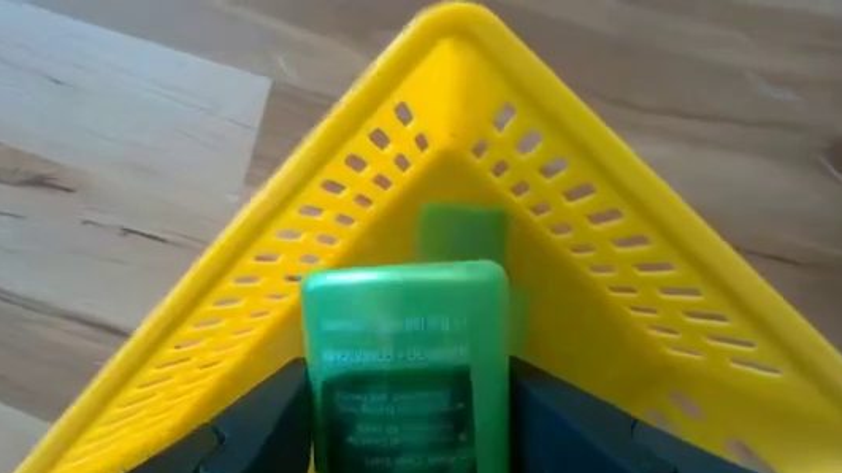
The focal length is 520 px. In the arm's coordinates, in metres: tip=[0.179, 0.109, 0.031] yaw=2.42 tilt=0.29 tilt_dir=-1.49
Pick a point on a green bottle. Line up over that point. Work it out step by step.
Green bottle: at (403, 415)
Where the gripper would land: (411, 371)
Offset right in the image ≈ 0.001 m
Offset up in the image ≈ 0.000 m
Image right, in the arm's axes = (cos(yaw), sin(yaw)) = (cos(2.42), sin(2.42)) = (-0.751, 0.661)
Image up, in the arm's axes = (-sin(yaw), cos(yaw)) = (-0.661, -0.751)
Move = offset right · image right + offset up · image up = 0.001 · (-0.751, 0.661) + 0.000 · (-0.661, -0.751) = (-0.001, 0.001) m
New position = tip + move = (0.179, 0.109) + (-0.001, 0.001) = (0.178, 0.110) m
Length of the move = √((-0.001)² + 0.001²) = 0.001 m
Lined up to begin with (within 0.02 m)? 0.001 < 0.02, so yes
